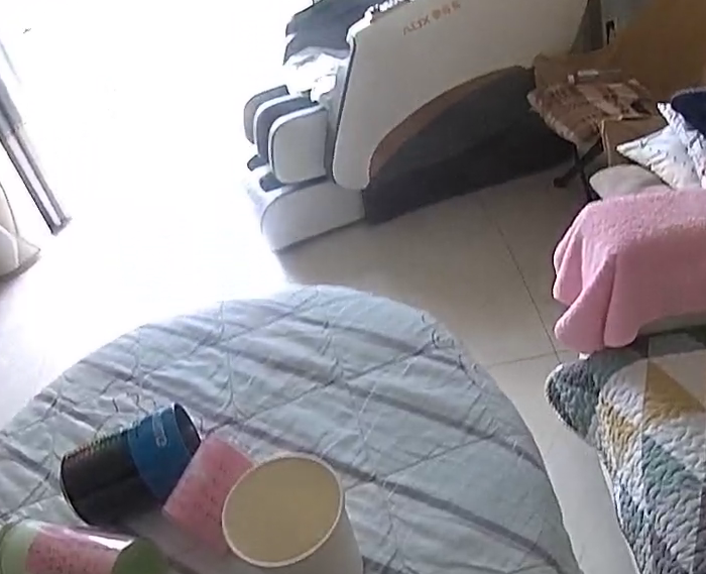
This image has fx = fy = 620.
[request] Please tell me the depth of pixel 675,146 as seen from the camera.
1. 58cm
2. 124cm
[reply] 2
[request] Can you tell how far pixel 18,206 is from the camera?
1. 257cm
2. 865cm
3. 471cm
[reply] 1
[request] Which object, pixel 312,415 or pixel 210,69, has more distance to the camera?
1. pixel 210,69
2. pixel 312,415
[reply] 1
[request] How far does pixel 150,200 lie from the point of view of this shot?
1. 799cm
2. 1368cm
3. 273cm
4. 467cm
[reply] 3
[request] In the actual world, pixel 675,146 is how far from pixel 18,206?
1. 396cm
2. 257cm
3. 608cm
4. 168cm
[reply] 2
